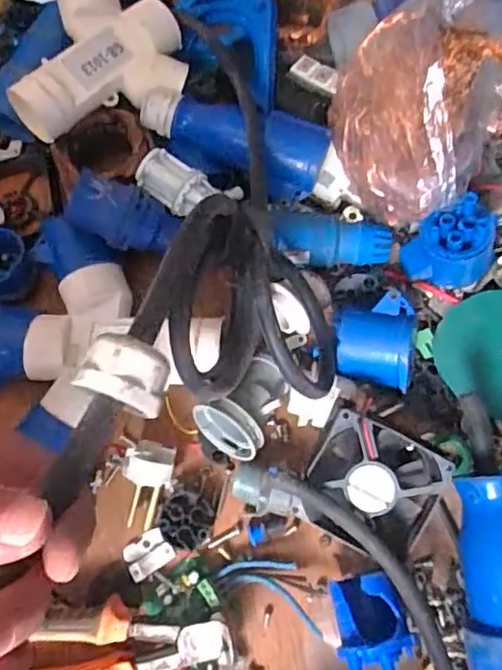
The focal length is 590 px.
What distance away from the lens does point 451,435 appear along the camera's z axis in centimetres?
43.0

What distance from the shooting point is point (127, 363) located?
0.21 metres

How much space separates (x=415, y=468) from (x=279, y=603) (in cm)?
13.0

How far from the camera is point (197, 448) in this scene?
17.64 inches

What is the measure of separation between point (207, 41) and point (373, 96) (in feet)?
0.62

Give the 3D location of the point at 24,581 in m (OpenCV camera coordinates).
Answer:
(-0.065, 0.069, 0.178)

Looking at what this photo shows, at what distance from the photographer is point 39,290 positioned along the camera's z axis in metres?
0.47

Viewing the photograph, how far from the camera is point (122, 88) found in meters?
0.46

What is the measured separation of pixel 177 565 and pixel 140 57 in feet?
1.25

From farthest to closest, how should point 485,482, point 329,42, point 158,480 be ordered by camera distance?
1. point 329,42
2. point 158,480
3. point 485,482

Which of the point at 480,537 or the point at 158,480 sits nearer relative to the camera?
the point at 480,537

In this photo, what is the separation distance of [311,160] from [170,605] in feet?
1.07

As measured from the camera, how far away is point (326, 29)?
18.86 inches

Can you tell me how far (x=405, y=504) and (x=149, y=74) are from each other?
14.62 inches

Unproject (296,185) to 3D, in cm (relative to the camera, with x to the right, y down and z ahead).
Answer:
(3.5, -11.3, 43.7)

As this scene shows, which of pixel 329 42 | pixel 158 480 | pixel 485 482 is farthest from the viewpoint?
pixel 329 42

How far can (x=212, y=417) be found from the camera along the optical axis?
43.0 cm

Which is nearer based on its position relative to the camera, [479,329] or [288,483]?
[288,483]

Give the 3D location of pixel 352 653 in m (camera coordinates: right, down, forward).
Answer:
(0.061, 0.187, 0.377)

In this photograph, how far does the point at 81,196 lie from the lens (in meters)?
0.42

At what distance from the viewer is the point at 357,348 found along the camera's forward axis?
1.381 feet

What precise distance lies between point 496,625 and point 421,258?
0.23 metres

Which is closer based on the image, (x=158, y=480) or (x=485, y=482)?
(x=485, y=482)
